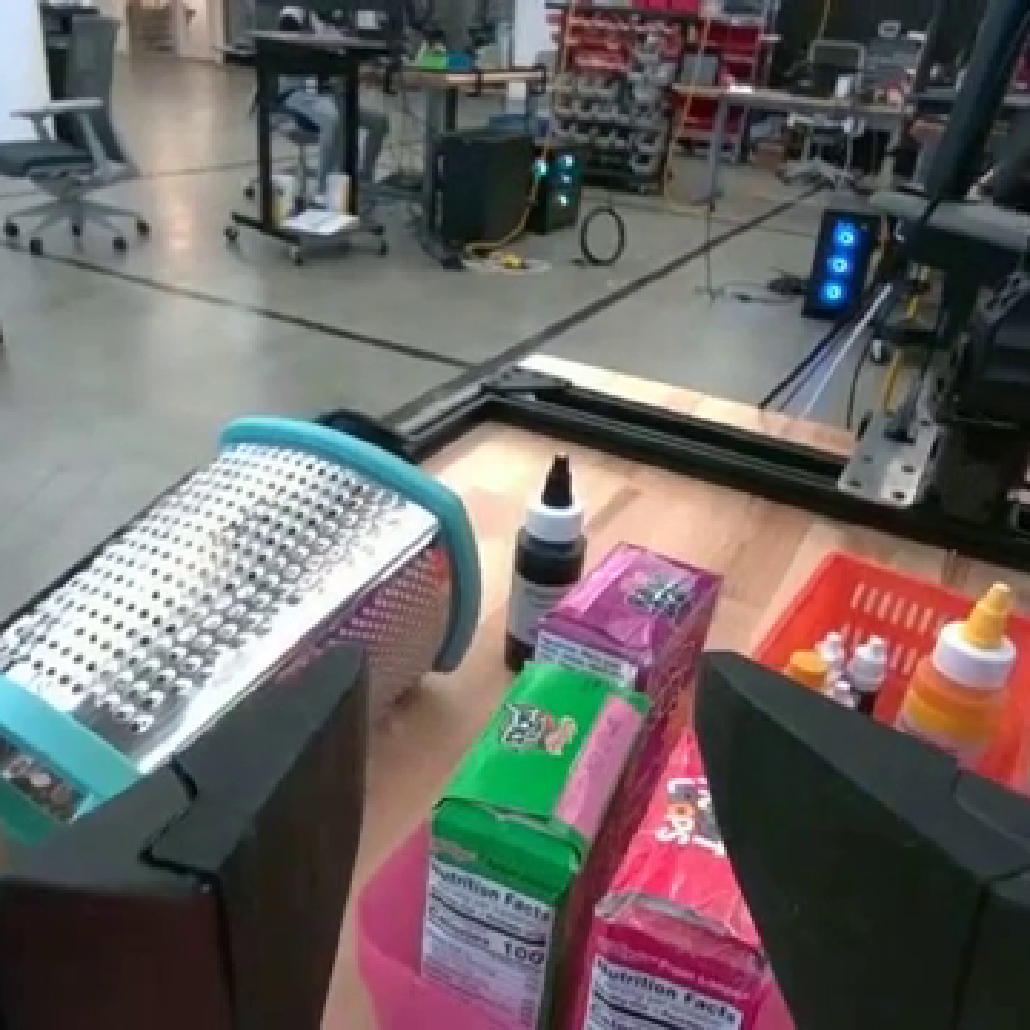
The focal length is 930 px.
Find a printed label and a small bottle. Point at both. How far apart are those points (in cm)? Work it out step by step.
Printed label: at (484, 959), depth ≈ 24.7 cm
Small bottle: at (865, 670), depth ≈ 43.7 cm
Offset across the image ≈ 19.3 cm
Depth offset = 43.7 - 24.7 = 19.0 cm
Straight-line distance = sqrt(offset across the image^2 + depth offset^2) = sqrt(19.3^2 + 19.0^2) = 27.1 cm
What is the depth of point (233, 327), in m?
3.566
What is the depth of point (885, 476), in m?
0.668
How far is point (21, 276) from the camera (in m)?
3.929
